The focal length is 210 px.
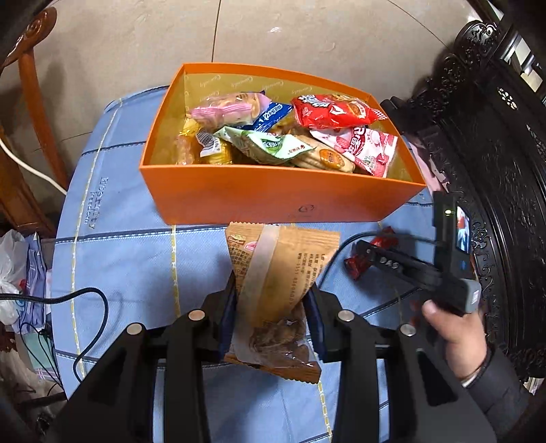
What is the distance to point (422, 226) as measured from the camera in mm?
350

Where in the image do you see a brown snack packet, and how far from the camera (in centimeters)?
(280, 265), 9.8 centimeters

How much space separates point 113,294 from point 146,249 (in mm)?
73

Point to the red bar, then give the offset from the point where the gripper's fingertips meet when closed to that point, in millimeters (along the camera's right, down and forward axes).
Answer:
[355, 267], offset (114, 22, 132)

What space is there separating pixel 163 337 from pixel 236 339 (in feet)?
0.15

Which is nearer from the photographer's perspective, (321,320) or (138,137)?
(321,320)

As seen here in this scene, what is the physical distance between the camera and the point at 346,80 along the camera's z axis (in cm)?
37.4

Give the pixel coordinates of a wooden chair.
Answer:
(31,84)

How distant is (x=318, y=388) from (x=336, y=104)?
0.36 m

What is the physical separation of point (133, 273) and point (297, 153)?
0.23 metres

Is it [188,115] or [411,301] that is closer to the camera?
[411,301]

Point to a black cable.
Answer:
(105, 309)

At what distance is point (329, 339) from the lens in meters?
0.07

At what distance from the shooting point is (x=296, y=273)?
9.7cm

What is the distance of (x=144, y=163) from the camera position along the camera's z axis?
146 millimetres

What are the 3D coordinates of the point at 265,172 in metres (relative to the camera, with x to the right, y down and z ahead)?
(-0.005, -0.043, 0.169)

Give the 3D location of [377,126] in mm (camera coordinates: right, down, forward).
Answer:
(186, -172, 303)

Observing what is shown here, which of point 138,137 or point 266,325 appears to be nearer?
point 266,325

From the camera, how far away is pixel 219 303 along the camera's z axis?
0.292ft

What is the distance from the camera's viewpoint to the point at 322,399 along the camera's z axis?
194mm

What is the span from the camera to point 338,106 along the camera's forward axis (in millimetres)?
218

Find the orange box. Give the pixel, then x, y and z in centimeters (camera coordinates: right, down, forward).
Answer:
[273,201], at (0.3, -2.5, 21.7)
